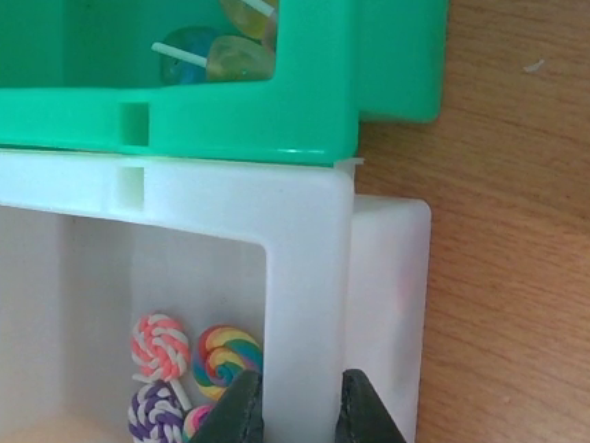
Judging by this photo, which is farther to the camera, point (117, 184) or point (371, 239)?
point (371, 239)

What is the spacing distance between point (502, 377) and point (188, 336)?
99mm

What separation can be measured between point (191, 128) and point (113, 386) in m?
0.155

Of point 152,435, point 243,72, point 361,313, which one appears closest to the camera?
point 361,313

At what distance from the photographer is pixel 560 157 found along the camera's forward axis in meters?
0.121

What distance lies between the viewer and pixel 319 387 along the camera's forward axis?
2.95 inches

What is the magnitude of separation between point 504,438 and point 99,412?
14.9cm

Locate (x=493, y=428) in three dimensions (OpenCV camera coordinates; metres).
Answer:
(0.050, 0.052, 0.135)

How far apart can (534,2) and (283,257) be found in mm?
91

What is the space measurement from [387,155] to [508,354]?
0.191 feet

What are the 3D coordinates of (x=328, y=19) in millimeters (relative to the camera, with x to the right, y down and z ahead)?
(4, -26, 70)

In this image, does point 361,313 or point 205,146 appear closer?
point 205,146

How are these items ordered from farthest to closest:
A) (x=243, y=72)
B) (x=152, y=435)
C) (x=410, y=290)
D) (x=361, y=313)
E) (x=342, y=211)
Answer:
(x=152, y=435) → (x=243, y=72) → (x=410, y=290) → (x=361, y=313) → (x=342, y=211)

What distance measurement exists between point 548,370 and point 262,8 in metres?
0.120

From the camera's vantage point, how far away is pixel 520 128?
0.124m

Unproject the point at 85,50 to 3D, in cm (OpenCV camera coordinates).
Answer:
(-7.7, -6.3, 19.5)

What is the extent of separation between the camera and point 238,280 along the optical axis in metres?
0.168

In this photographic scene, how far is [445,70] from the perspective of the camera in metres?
0.132

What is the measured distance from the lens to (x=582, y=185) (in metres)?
0.119

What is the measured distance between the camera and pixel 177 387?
0.180 metres

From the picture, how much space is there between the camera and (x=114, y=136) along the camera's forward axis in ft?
0.275

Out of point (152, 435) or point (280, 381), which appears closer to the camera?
point (280, 381)

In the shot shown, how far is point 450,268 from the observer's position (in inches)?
5.37
